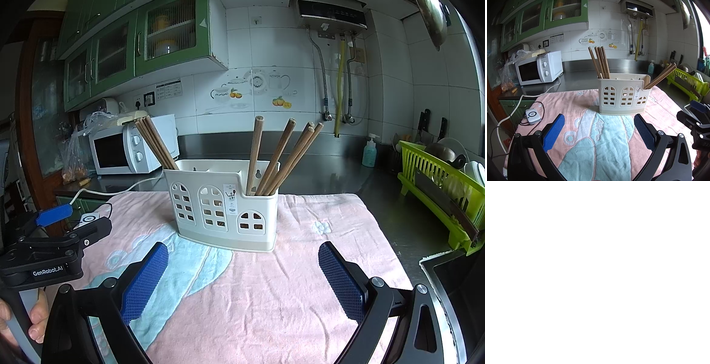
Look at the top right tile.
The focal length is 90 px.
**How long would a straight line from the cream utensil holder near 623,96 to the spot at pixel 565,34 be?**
0.92m.

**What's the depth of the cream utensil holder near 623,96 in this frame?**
0.28m.

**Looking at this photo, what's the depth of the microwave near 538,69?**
0.55m.

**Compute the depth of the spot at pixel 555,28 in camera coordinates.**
0.51m.

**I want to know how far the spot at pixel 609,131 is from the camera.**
0.25m.

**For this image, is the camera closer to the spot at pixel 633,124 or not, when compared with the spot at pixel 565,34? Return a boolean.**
True

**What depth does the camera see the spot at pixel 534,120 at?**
0.24m.

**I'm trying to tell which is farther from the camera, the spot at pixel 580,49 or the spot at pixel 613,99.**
The spot at pixel 580,49.

